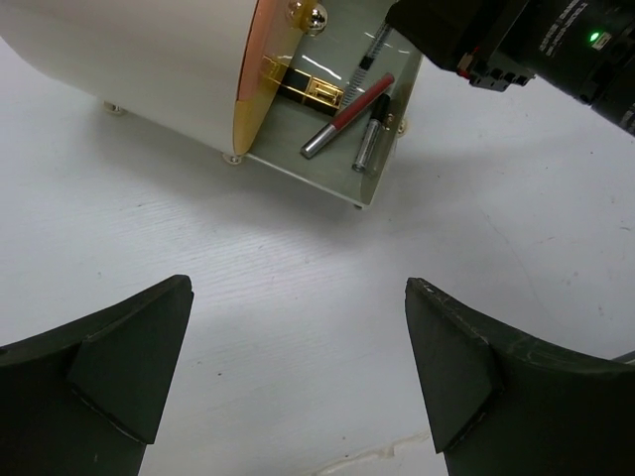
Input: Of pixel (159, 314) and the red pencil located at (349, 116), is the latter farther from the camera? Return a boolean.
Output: true
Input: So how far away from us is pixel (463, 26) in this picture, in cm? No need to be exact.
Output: 23 centimetres
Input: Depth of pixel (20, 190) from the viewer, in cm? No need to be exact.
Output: 36 centimetres
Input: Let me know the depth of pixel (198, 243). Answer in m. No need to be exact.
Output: 0.38 metres
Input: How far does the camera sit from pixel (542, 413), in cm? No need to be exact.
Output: 6 centimetres
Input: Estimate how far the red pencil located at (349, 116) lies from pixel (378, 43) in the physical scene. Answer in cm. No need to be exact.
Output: 9 centimetres
